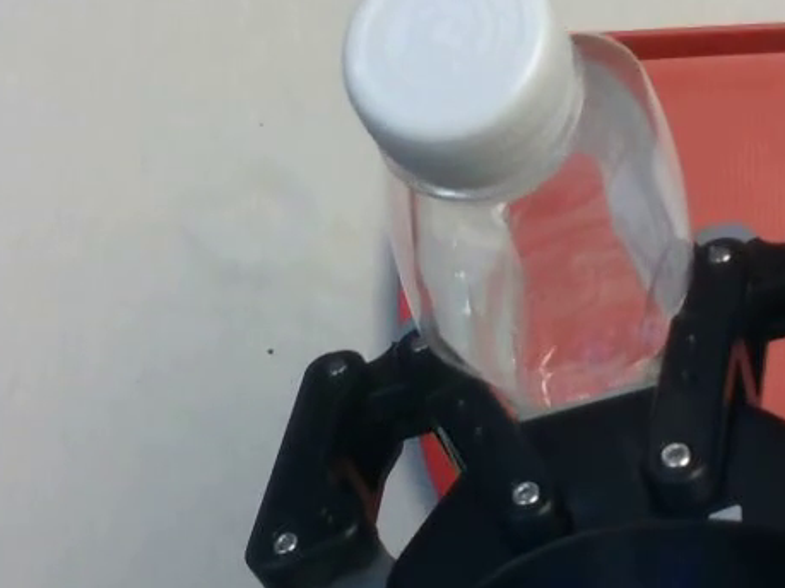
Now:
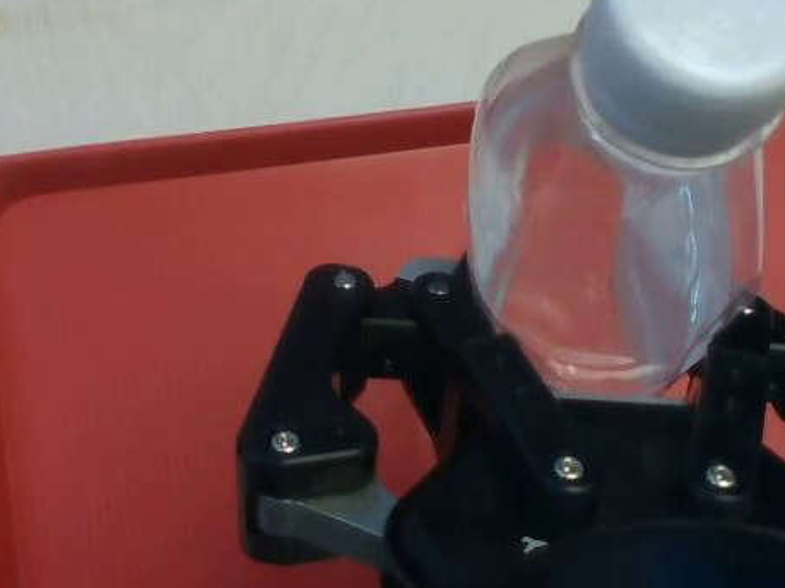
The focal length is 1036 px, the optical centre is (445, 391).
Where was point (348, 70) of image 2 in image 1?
out of view
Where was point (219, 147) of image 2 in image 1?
[641, 44]
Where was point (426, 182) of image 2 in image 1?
out of view
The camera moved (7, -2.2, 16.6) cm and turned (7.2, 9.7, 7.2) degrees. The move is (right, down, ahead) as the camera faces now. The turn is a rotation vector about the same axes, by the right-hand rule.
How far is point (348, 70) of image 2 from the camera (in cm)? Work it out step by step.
Same point in image 1: out of view, so can't triangulate
Depth by eye ≈ 39.0 cm
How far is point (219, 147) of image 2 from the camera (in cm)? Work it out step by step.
Same point in image 1: (641, 44)
Lens distortion: small
Without the rotation = (641, 44) rotated by (-7.2, -9.7, -7.2) degrees = (425, 177)
Shift in x = 425 − 219 = 206 px
Pixels from centre = 425 − 445 = -20 px
Depth = (focal length × move right − pixels from centre × move ahead) / shift = (1036 × 7 − (-20) × 16.6) / 206 = (7252 − (-332)) / 206 = 7584 / 206 = 36.8 cm
